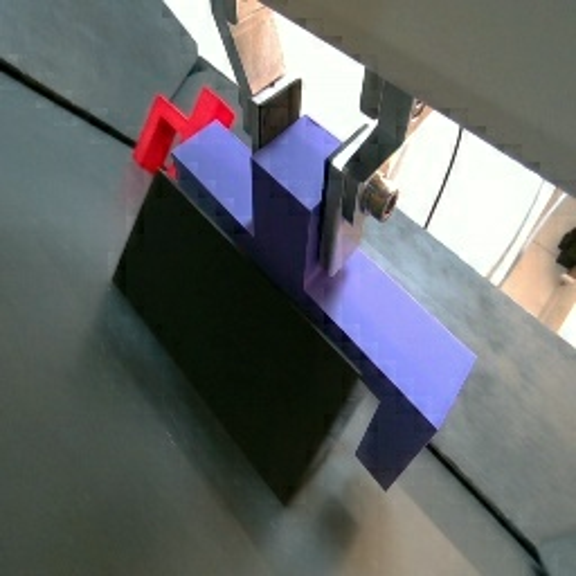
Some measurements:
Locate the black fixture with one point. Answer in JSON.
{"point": [221, 338]}
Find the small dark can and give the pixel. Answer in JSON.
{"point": null}
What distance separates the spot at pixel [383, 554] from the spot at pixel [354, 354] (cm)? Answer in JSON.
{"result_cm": 7.3}
